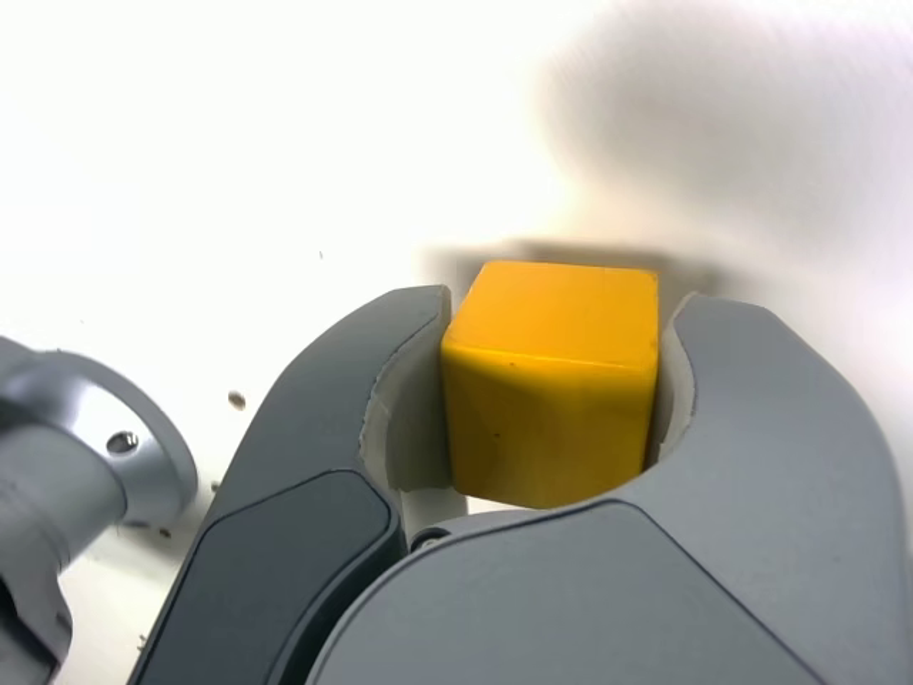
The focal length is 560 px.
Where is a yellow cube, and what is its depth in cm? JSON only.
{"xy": [552, 378], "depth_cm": 9.9}
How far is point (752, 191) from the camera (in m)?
0.14
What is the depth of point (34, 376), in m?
0.25
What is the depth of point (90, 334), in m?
0.24
